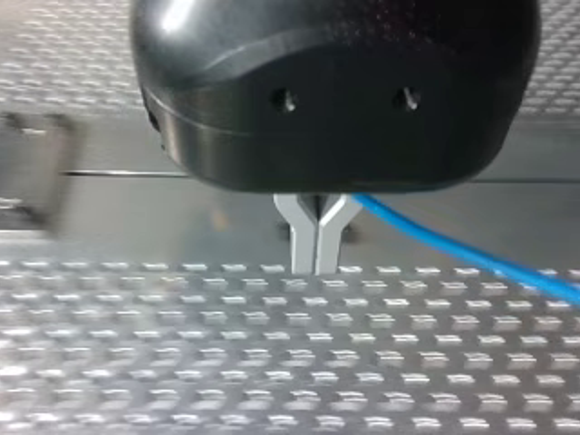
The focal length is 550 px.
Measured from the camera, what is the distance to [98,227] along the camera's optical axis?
0.296 meters

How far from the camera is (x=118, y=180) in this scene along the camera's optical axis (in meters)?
0.321

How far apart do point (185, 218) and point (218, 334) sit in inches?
3.01

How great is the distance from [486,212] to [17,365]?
0.834ft

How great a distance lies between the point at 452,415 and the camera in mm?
234

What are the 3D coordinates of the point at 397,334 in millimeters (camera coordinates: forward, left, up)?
(260, -51, -55)

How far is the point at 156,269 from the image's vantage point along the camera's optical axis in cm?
27.9

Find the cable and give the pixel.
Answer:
(501, 267)

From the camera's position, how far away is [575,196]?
1.082 ft

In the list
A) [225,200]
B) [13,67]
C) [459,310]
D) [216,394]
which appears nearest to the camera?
[216,394]

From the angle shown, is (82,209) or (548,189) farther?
(548,189)

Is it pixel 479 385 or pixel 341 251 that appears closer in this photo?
pixel 479 385

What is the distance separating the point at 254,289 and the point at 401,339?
7.5cm

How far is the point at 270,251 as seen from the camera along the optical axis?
291 mm

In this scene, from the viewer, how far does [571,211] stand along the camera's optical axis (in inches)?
12.63

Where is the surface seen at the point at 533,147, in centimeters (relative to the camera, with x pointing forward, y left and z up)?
(35.9, -15.5, 4.4)

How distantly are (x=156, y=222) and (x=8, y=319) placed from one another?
8.8 centimetres

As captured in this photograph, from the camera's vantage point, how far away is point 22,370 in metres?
0.238
